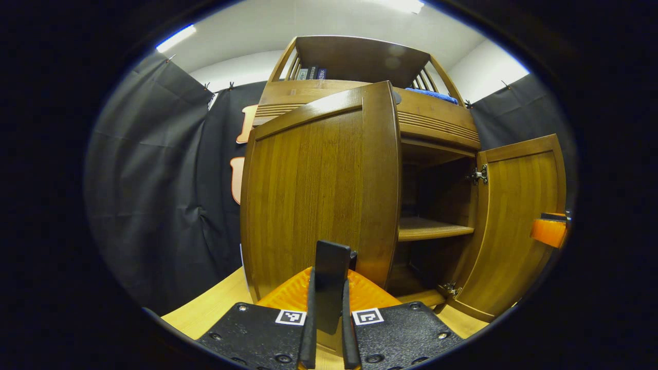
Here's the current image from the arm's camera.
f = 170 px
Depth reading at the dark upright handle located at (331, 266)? Its depth is about 11.3 centimetres.
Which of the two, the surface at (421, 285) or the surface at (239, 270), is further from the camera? My answer is the surface at (239, 270).
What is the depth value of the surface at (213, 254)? Roughly 74.4 centimetres from the viewpoint.
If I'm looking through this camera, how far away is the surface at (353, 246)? About 14.7 centimetres from the camera.
